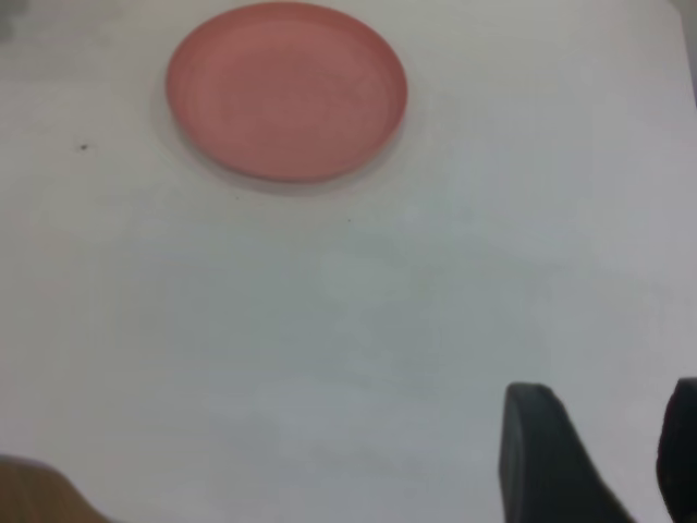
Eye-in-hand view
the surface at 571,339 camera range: 482mm
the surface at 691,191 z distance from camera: 564mm
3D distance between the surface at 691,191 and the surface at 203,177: 407mm
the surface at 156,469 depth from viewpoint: 414mm
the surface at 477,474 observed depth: 427mm
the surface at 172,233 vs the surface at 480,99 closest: the surface at 172,233
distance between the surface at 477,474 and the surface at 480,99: 337mm
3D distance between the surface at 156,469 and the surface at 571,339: 298mm
